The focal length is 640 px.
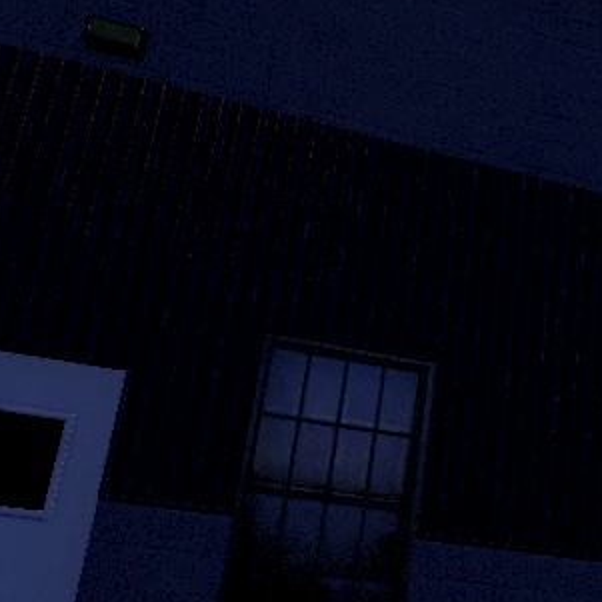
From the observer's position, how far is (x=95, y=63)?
231 inches

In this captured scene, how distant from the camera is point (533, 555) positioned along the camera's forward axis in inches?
204

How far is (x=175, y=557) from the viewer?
4925 mm

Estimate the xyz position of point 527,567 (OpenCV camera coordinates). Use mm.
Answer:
(1945, 2274, 5144)

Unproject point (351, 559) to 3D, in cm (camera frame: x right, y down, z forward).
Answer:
(44, 214, 518)

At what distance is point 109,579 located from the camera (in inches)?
191

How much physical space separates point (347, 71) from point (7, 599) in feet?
17.0

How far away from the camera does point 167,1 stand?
609 cm

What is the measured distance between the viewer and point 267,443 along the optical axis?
5.35 meters

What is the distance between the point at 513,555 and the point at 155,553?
9.54ft

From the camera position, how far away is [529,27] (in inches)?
256

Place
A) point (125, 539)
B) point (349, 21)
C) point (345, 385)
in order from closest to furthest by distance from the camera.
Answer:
point (125, 539) → point (345, 385) → point (349, 21)

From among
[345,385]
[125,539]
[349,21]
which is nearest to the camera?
[125,539]

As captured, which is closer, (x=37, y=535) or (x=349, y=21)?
(x=37, y=535)

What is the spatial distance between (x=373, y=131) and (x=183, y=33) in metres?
1.88

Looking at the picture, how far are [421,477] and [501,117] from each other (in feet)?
11.7

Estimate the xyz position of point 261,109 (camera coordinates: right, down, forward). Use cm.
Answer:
(-31, -171, 593)

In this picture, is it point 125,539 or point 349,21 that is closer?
point 125,539

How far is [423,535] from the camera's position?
5.08 metres

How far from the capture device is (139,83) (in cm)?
586

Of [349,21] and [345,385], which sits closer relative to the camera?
[345,385]

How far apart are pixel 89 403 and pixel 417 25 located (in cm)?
462

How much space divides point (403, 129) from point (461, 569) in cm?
398
